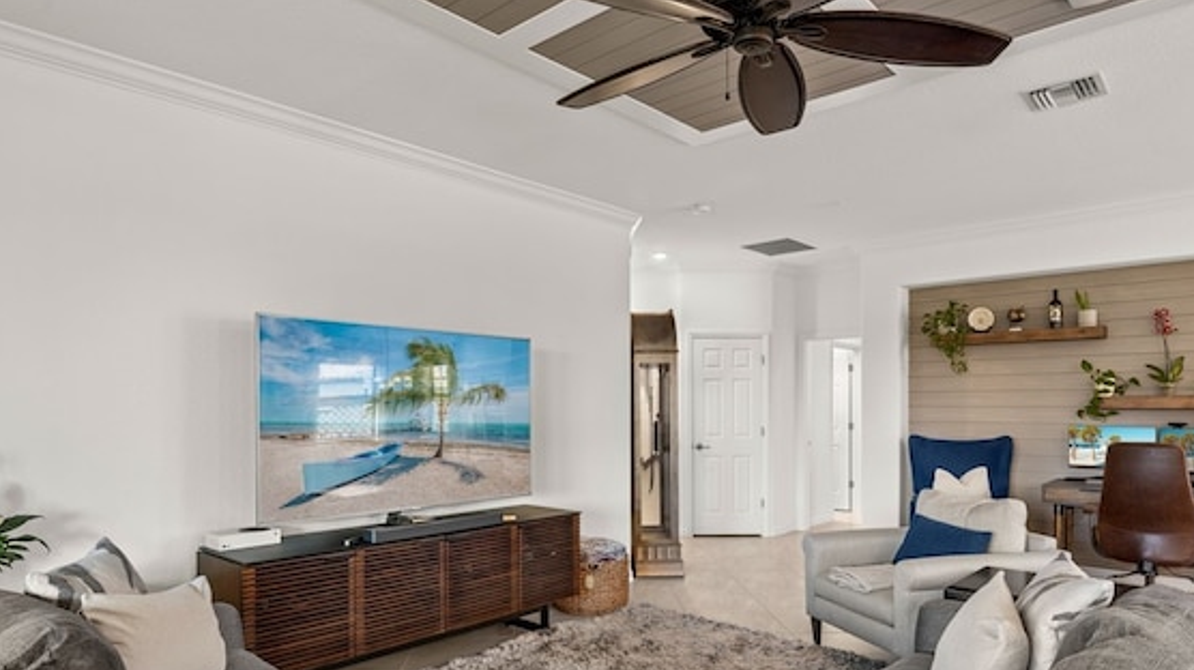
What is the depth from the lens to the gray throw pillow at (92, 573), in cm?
220.1
